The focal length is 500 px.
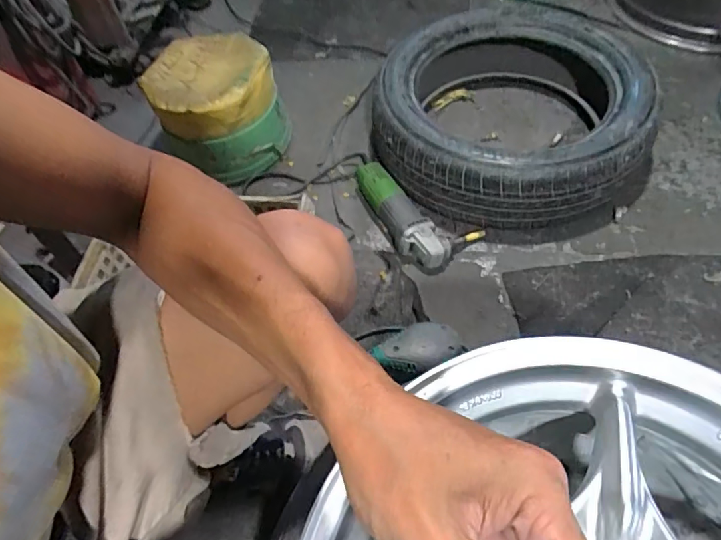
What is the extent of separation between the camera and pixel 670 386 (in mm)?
381

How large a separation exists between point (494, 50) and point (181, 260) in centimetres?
106.4

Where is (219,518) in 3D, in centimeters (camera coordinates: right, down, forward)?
(-18.2, 32.0, 64.3)

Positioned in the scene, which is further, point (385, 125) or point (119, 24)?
point (119, 24)

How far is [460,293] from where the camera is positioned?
0.844m

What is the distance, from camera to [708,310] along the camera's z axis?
2.570ft

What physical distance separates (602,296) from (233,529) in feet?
2.140

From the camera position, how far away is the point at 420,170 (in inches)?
34.46

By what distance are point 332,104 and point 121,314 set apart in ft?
3.071

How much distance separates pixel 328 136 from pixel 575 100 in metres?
0.535

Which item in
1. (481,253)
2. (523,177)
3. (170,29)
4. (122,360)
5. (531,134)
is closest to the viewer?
(122,360)

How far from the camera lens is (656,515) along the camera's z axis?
340 millimetres

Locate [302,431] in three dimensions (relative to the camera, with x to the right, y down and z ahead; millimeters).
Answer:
(-80, 224, 693)

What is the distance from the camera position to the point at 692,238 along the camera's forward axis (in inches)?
34.40

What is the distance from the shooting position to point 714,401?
14.44 inches

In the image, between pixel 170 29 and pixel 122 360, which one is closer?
pixel 122 360

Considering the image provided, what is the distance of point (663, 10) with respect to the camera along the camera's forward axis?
1198mm

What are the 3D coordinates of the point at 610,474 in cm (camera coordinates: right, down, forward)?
(18.1, 14.8, 36.2)

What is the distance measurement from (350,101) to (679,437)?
99.7cm

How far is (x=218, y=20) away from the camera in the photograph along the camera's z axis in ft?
4.731

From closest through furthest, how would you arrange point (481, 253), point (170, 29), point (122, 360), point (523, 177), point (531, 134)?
point (122, 360) → point (523, 177) → point (481, 253) → point (531, 134) → point (170, 29)

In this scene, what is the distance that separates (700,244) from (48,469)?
0.974 meters

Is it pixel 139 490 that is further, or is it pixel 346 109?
pixel 346 109
